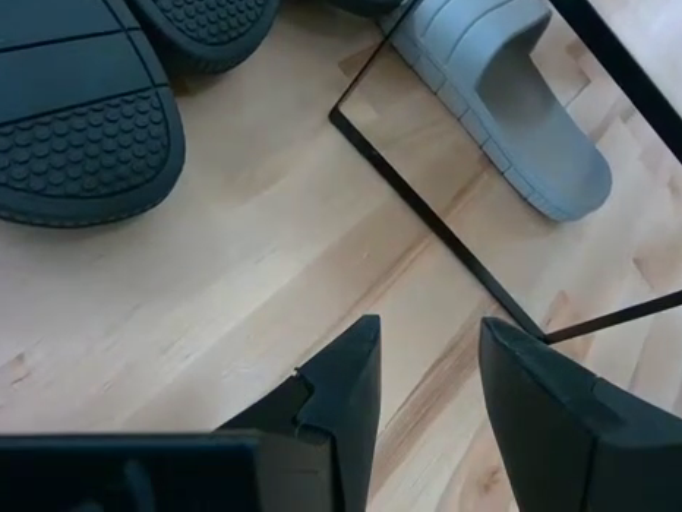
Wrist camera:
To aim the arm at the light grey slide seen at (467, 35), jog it 4.0 cm to the right and 8.4 cm up.
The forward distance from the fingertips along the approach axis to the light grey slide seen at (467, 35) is 24.2 cm.
